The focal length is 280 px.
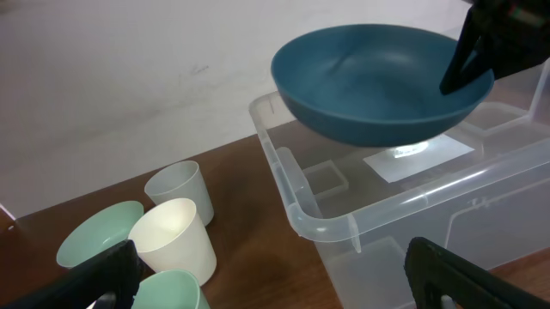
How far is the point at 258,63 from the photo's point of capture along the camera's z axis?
1.843ft

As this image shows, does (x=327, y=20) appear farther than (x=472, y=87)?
Yes

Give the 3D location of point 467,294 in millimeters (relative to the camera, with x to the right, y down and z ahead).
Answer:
(46, 34, 67)

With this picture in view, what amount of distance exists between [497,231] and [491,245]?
1.9cm

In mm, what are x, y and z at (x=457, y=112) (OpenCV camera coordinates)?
(138, -32, 211)

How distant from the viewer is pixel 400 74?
1.070ft

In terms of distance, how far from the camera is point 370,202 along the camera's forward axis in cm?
34.3

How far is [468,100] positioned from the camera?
0.246m

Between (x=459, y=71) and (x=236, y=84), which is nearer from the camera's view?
(x=459, y=71)

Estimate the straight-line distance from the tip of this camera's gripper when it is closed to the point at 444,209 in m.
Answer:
0.128

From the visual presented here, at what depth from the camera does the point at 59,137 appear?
56.0cm

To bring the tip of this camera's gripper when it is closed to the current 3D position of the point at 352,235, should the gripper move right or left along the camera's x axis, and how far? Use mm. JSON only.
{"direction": "right", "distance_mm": 41}

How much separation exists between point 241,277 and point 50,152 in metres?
0.520

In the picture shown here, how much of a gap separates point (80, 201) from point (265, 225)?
1.550 feet

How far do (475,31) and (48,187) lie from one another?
78.2cm

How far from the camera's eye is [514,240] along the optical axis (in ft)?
0.723

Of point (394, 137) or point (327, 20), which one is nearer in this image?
point (394, 137)

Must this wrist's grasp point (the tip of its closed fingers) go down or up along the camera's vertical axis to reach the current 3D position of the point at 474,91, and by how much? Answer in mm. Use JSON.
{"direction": "up", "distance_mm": 91}

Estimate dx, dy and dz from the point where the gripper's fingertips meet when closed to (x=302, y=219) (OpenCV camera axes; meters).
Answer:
(0.016, 0.002, 0.059)

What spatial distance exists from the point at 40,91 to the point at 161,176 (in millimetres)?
345

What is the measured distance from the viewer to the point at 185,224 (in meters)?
0.320

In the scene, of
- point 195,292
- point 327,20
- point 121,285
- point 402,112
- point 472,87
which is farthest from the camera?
point 327,20

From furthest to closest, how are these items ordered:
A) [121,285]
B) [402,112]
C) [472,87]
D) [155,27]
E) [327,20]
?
[327,20] > [155,27] > [402,112] > [472,87] > [121,285]

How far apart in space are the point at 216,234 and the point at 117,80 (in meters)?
0.370

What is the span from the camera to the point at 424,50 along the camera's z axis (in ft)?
1.025

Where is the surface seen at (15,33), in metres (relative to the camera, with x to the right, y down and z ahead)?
(-0.449, -0.211, 0.478)

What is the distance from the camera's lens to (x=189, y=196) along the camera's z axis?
1.179 feet
